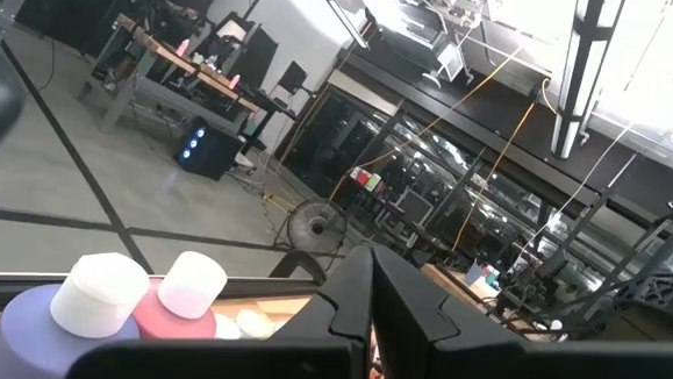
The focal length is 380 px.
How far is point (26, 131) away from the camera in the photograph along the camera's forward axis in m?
2.226

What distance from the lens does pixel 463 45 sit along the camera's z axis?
4.074 meters

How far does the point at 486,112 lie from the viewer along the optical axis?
4234mm

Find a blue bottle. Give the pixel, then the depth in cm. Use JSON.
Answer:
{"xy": [56, 329], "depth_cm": 13.5}

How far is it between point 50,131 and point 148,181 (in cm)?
64.2

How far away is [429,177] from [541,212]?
120.2 centimetres

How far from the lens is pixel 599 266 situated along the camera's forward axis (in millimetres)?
3404

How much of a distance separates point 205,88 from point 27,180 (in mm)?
1886

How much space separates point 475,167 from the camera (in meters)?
4.123

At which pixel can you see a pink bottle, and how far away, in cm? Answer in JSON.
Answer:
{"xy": [184, 305], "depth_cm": 18.2}

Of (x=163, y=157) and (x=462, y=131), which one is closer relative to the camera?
(x=163, y=157)

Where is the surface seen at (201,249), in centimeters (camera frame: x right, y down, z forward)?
(-84.3, 37.5, 236.4)

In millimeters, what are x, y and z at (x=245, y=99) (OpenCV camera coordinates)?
(-846, -840, 3532)

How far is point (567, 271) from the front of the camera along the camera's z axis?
348.3 centimetres

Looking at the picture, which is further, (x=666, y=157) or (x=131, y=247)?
(x=666, y=157)

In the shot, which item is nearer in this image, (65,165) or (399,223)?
(65,165)

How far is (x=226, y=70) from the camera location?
351.2cm

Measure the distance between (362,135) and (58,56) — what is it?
326.7 centimetres

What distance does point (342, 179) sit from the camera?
453.5 centimetres
